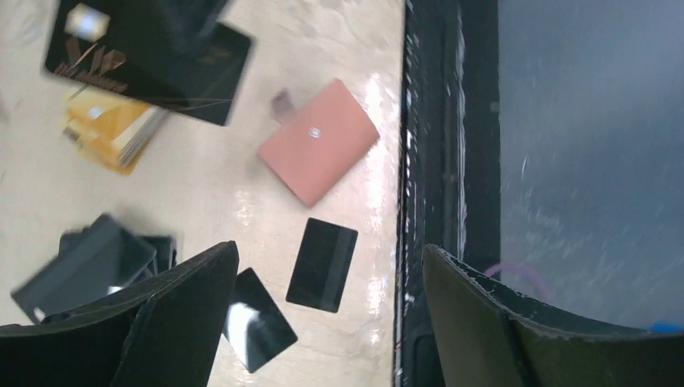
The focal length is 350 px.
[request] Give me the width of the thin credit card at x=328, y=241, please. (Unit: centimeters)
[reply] 5.3 centimeters or so.
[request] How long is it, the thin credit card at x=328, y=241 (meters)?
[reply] It's about 0.085 meters long.
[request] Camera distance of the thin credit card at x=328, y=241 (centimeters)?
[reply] Maybe 35.0 centimeters.
